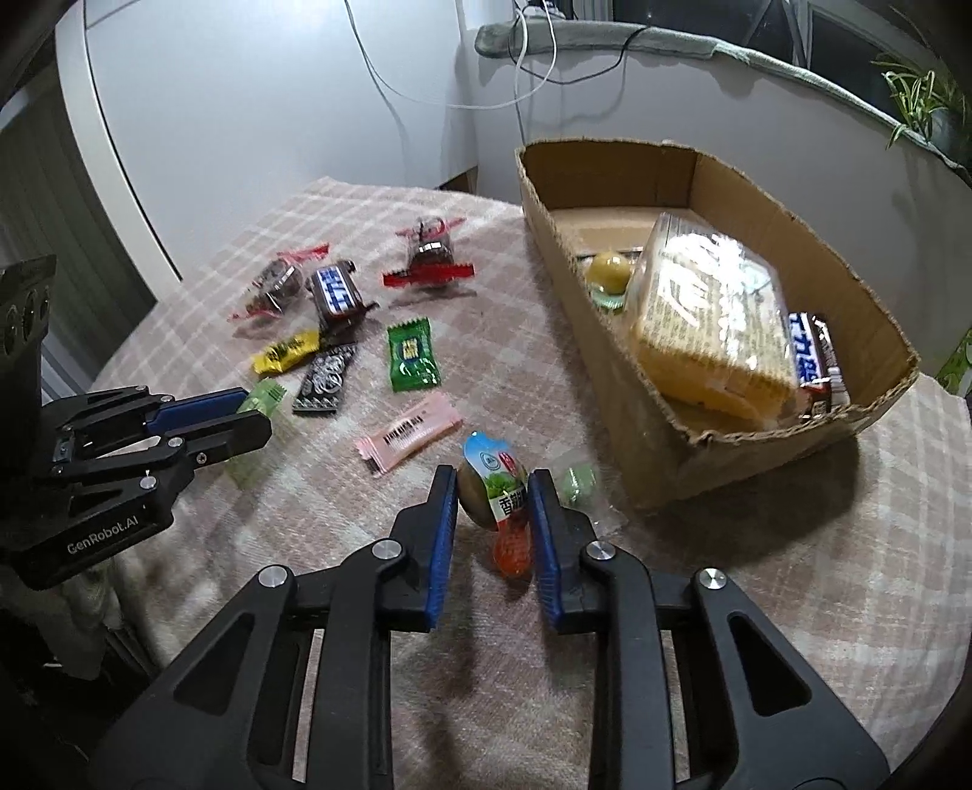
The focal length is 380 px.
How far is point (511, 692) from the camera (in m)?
0.096
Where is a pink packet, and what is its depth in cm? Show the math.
Location: (433, 415)
Opposite edges: (364, 460), (451, 406)
Apparent span = sqrt((451 - 364)^2 + (460 - 406)^2) = 102 px
Actual span ≈ 4.7 cm
Depth = focal length * actual span / apparent span = 380 * 4.7 / 102 = 17.5 cm
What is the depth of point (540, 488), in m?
0.106
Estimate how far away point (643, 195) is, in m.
0.271
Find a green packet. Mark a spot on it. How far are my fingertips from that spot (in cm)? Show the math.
Where the fingertips would meet: pixel (491, 487), depth ≈ 12.9 cm
Green packet: pixel (410, 341), depth ≈ 19.8 cm
Forward = object depth - fingertip depth = 19.8 - 12.9 = 6.9 cm
Right of the fingertips ≈ -4.3 cm
Down from the fingertips ≈ -6.0 cm
Total distance = sqrt(forward^2 + right^2 + down^2) = sqrt(6.9^2 + (-4.3)^2 + (-6.0)^2) = 10.1 cm
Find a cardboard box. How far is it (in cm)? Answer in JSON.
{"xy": [592, 195], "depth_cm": 27.0}
